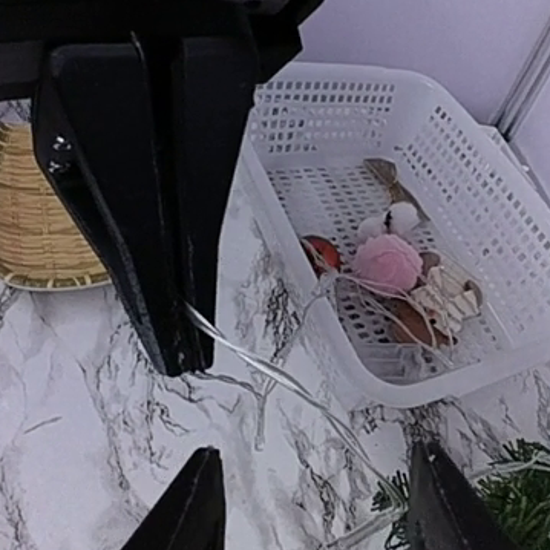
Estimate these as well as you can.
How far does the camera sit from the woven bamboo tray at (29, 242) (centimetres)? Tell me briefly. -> Somewhere near 39.3 cm.
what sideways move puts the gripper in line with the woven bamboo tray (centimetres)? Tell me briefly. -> Something like 23.1 cm left.
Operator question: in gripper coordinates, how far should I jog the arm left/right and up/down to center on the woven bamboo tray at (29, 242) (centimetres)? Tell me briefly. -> Move 23.1 cm left and 11.3 cm down.
